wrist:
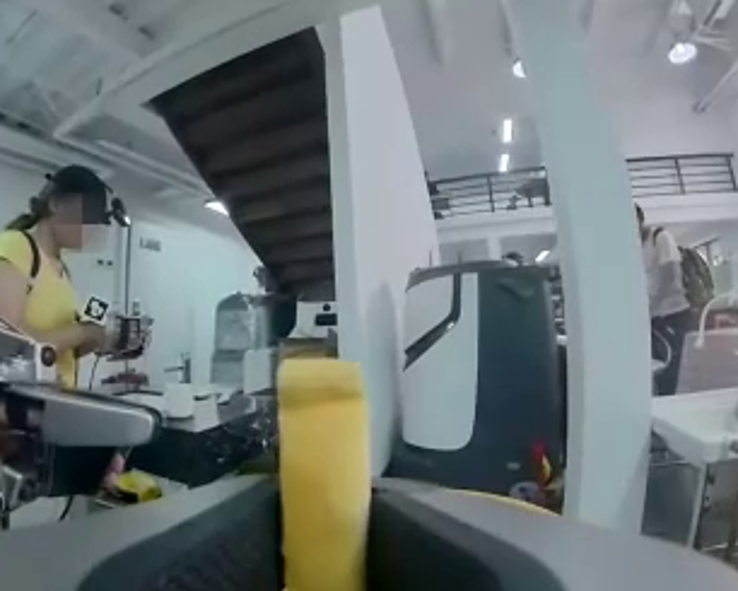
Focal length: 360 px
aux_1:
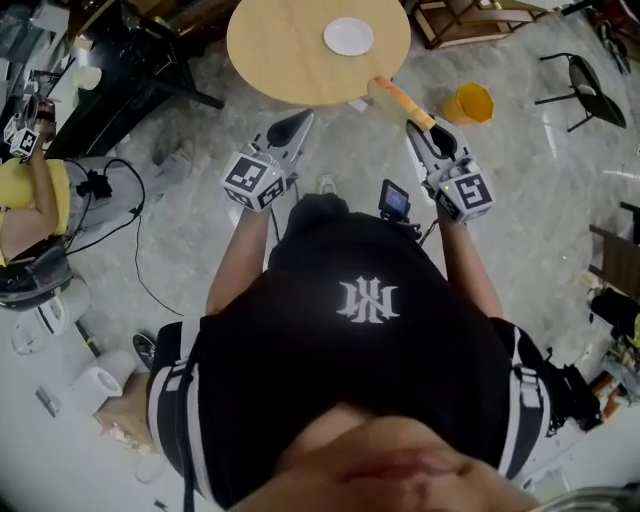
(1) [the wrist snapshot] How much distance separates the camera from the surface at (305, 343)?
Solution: 1.96 meters.
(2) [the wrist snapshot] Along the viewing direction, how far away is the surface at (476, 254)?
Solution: 6.29 meters.
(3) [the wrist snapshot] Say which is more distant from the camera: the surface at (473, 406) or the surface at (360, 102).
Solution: The surface at (360, 102).
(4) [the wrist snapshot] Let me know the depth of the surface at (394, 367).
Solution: 1.87 meters.
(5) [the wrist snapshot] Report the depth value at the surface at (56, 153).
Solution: 2.22 meters.
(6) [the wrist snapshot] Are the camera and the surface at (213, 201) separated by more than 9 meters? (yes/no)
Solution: No.
